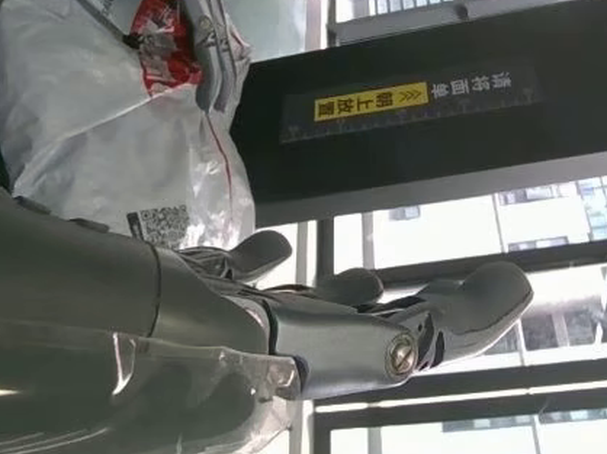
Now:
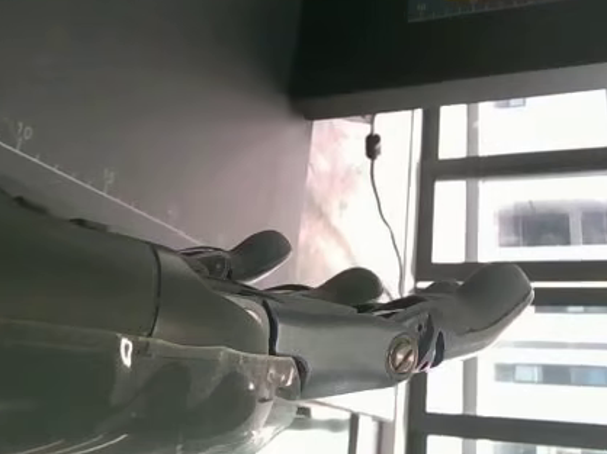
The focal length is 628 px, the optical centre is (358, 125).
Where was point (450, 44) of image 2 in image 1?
[322, 162]
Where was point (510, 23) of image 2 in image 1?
[374, 142]
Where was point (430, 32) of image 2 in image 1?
[303, 152]
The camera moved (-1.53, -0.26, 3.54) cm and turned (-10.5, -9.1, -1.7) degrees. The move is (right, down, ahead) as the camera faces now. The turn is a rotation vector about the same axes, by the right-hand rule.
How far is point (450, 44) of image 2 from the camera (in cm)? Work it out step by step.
Match in image 1: (322, 162)
Lens distortion: small
Without the rotation = (322, 162) rotated by (10.5, 9.1, 1.7) degrees = (423, 47)
Parallax in x = 423 − 450 = -27 px
Pixels from centre = 423 − 358 = 65 px
Depth = (focal length × move right − pixels from centre × move ahead) ÷ parallax = (628 × (-1.53) − 65 × 3.54) ÷ (-27) = (-960.84 − 230.1) ÷ (-27) = -1190.94 ÷ (-27) = 44.1 cm
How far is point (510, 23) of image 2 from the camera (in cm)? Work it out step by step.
Match in image 1: (374, 142)
Lens distortion: small
Without the rotation = (374, 142) rotated by (10.5, 9.1, 1.7) degrees = (477, 27)
Parallax in x = 477 − 510 = -33 px
Pixels from centre = 477 − 358 = 119 px
Depth = (focal length × move right − pixels from centre × move ahead) ÷ parallax = (628 × (-1.53) − 119 × 3.54) ÷ (-33) = (-960.84 − 421.26) ÷ (-33) = -1382.1 ÷ (-33) = 41.9 cm
